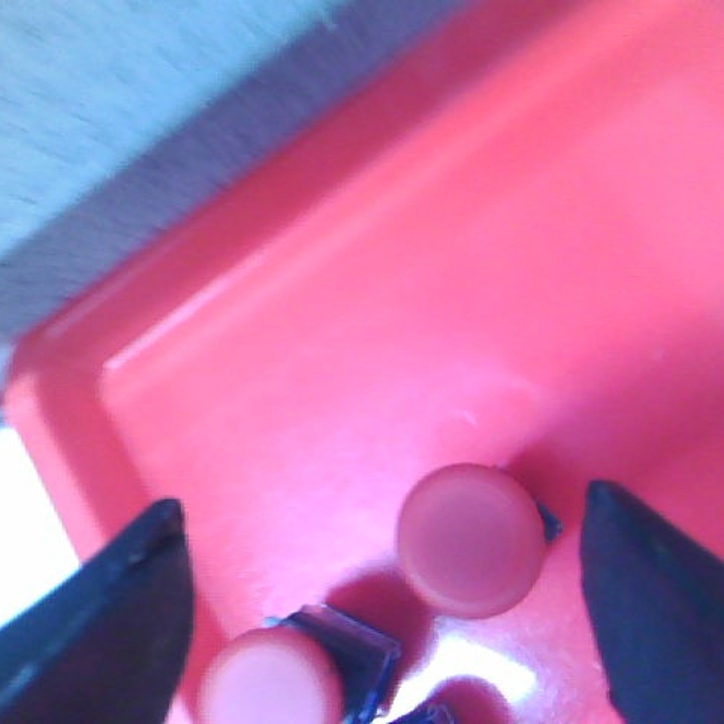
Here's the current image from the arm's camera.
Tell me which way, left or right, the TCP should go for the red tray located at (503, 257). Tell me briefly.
Right, as far as I can tell.
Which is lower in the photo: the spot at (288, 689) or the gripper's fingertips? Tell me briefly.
In the photo, the spot at (288, 689) appears lower than the gripper's fingertips.
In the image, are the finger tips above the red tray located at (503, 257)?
No.
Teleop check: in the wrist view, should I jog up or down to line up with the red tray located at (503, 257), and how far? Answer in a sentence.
That's 5 mm up, gripper frame.
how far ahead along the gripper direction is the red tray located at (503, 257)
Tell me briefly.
Roughly 172 mm.
